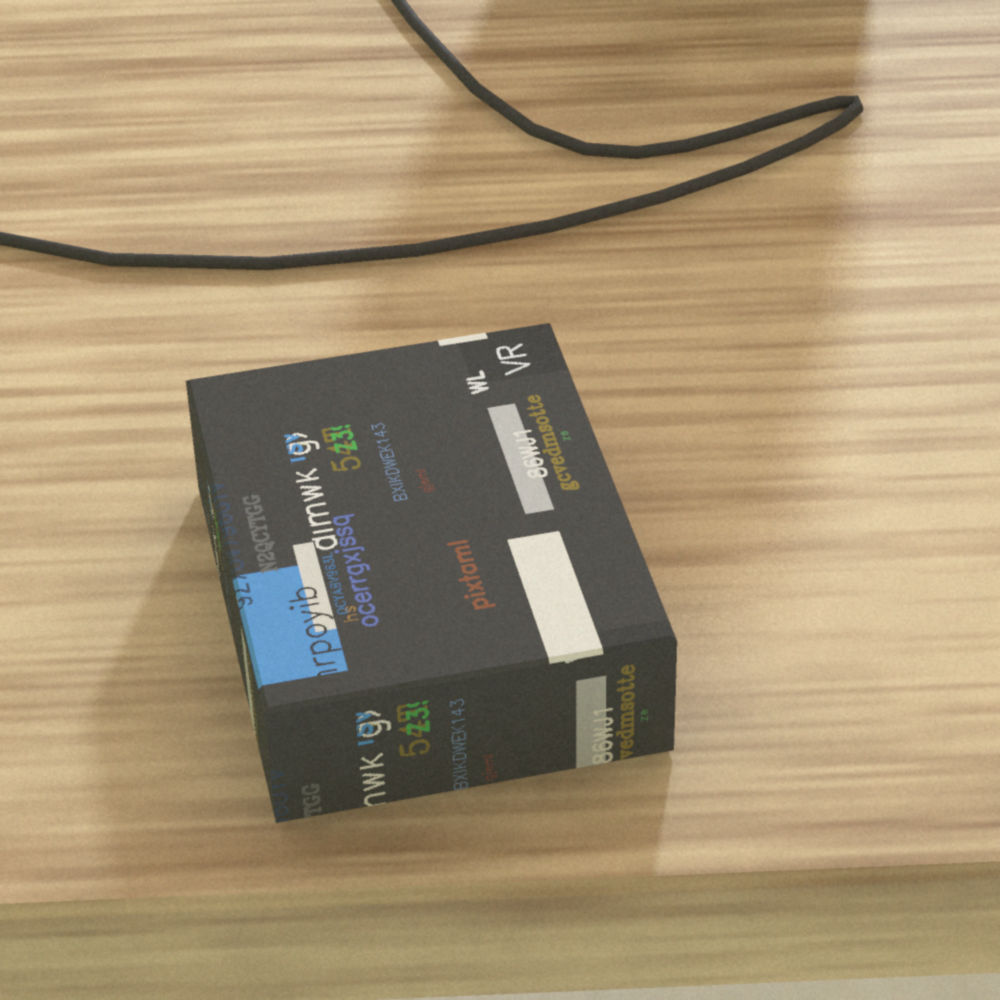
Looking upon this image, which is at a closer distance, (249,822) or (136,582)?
(249,822)

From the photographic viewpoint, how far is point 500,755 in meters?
0.506

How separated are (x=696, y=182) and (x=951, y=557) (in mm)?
131

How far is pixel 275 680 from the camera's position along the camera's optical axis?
49.1 cm

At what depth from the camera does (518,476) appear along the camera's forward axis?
530 mm

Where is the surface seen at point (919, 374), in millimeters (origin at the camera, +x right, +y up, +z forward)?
(88, 26, 596)

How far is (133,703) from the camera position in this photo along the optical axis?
1.733ft

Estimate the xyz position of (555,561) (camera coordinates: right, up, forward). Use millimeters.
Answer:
(10, -11, 512)

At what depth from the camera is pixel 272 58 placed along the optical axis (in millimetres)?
693

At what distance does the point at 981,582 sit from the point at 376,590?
12.2cm

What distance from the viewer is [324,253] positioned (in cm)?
62.7

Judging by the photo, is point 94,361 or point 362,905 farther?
point 94,361

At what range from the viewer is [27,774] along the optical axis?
515mm

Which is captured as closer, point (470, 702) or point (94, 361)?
point (470, 702)

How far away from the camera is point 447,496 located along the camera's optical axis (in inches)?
20.71

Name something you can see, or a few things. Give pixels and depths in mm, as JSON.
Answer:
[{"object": "box", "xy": [428, 572], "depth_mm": 511}]

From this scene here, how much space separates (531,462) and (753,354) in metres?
0.088

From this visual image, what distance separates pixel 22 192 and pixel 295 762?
20.9cm
